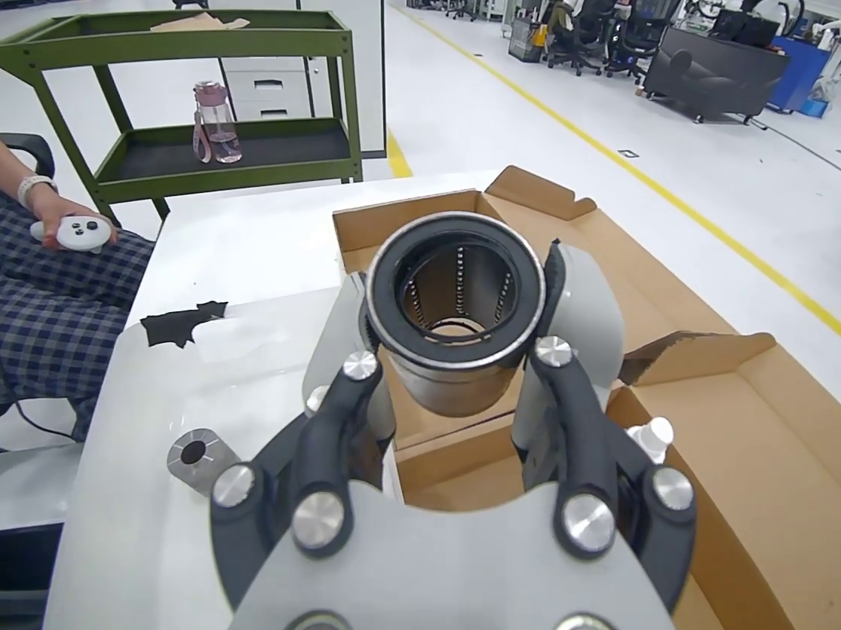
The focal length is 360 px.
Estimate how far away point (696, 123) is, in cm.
327.6
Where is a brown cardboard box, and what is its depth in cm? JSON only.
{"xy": [754, 464], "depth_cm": 29.6}
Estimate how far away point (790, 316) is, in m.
1.399
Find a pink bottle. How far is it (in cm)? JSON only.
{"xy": [215, 133], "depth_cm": 100.2}
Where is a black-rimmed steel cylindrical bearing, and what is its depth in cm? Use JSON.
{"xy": [453, 380], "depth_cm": 9.9}
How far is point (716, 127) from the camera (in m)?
3.294
